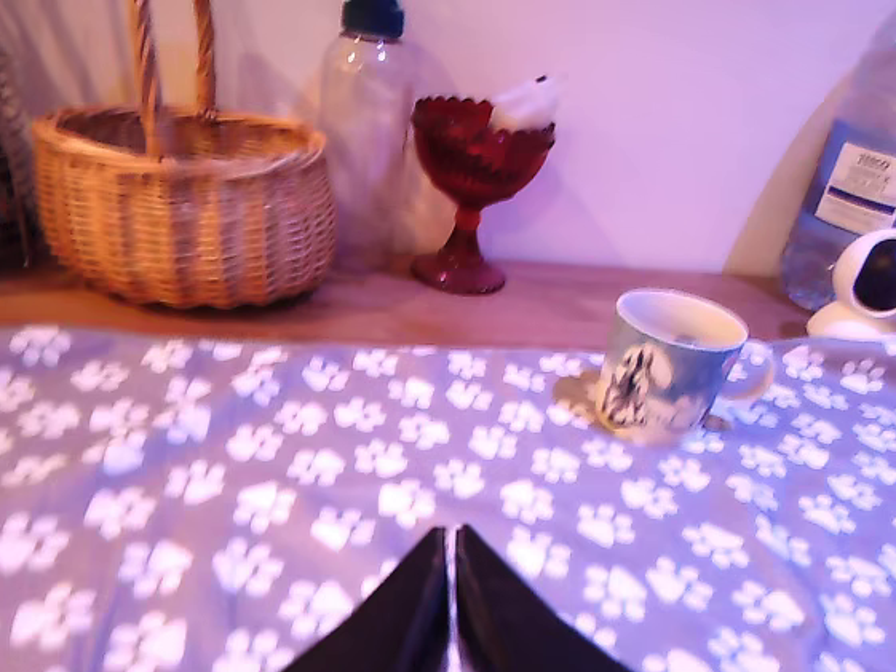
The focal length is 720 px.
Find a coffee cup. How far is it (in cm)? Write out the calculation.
Location: (671, 361)
Edges: (607, 351), (724, 381)
Size in pixels = sqrt((724 - 607)**2 + (381 - 351)**2) = 121 px
Physical size ~ 7.4 cm
Distance from the camera = focal length * physical size / size in pixels = 720 * 7.4 / 121 = 44.0 cm
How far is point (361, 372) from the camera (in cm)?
50.6
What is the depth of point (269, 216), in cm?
52.1
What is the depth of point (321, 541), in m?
0.36
